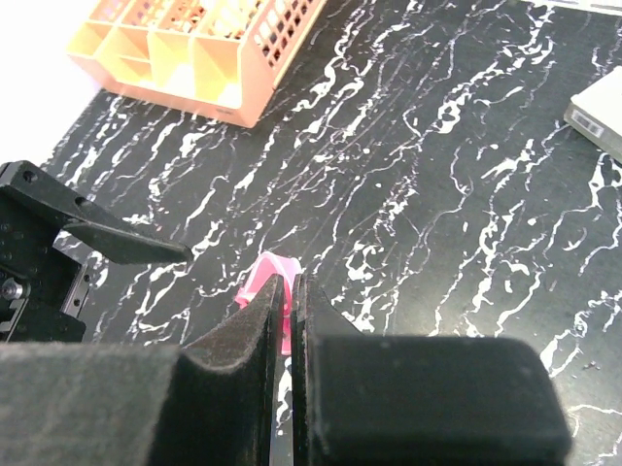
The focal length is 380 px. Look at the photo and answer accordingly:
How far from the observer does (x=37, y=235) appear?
9.82 inches

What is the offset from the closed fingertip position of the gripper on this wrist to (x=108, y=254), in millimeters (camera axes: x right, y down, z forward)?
(-146, -3, 138)

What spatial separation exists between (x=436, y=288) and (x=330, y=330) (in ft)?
0.996

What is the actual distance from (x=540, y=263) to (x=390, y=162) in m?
0.183

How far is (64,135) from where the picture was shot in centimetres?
64.7

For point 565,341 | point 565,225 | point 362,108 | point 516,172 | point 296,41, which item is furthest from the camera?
point 296,41

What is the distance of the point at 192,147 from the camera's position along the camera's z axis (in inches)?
21.16

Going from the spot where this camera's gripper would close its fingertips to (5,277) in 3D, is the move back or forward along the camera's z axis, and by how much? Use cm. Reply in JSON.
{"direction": "forward", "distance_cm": 8.8}

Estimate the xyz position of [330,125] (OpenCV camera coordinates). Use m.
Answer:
(0.024, -0.138, 0.474)

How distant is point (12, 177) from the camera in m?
0.227

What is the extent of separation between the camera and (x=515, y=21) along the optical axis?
44.4 cm

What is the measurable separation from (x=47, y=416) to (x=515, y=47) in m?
0.529

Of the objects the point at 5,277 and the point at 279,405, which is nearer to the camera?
the point at 5,277

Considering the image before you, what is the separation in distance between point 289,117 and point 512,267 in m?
0.320

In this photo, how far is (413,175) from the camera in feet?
1.363

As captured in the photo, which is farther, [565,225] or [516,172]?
[516,172]

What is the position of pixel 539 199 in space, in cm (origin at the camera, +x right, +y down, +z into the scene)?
(21.9, -3.6, 36.5)

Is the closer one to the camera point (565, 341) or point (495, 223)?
point (565, 341)

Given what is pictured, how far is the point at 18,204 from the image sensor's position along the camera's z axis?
23.9 cm

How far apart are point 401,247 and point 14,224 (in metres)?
0.319

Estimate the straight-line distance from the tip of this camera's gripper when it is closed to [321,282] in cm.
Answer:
25.9

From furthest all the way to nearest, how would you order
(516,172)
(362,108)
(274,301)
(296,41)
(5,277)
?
1. (296,41)
2. (362,108)
3. (516,172)
4. (5,277)
5. (274,301)

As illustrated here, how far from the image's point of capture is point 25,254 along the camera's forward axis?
0.241m

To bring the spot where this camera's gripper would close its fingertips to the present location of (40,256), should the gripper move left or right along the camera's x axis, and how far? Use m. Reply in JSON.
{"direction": "left", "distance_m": 0.172}

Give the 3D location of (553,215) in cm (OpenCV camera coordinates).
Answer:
(22.7, -2.0, 35.6)

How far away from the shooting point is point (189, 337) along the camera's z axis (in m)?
0.432

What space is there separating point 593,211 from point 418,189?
0.159 m
